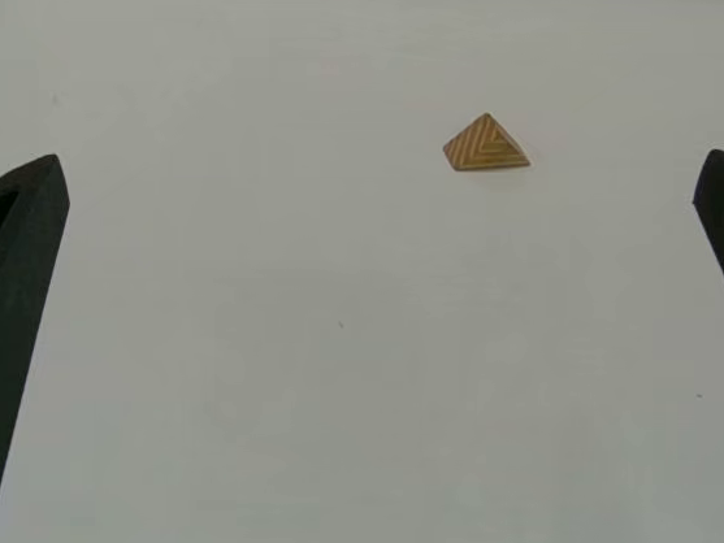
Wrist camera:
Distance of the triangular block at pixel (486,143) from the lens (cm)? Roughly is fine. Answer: Approximately 49 cm
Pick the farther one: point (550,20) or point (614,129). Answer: Point (550,20)
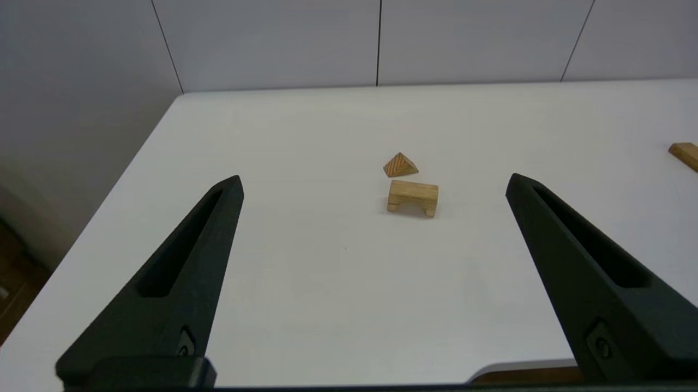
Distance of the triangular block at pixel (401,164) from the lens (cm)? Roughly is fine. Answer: Approximately 50 cm
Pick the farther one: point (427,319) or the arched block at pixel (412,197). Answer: The arched block at pixel (412,197)
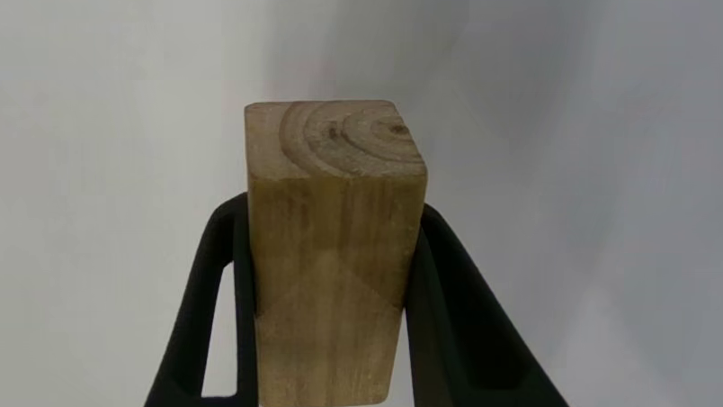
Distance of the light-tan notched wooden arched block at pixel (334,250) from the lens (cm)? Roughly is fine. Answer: Approximately 10 cm
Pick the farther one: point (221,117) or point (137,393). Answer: Point (137,393)
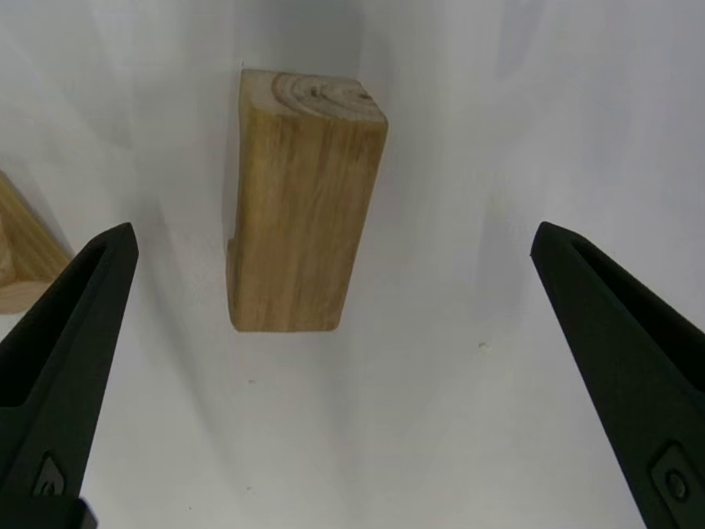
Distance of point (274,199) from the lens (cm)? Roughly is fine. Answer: Approximately 12 cm
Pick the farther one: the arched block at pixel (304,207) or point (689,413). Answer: The arched block at pixel (304,207)
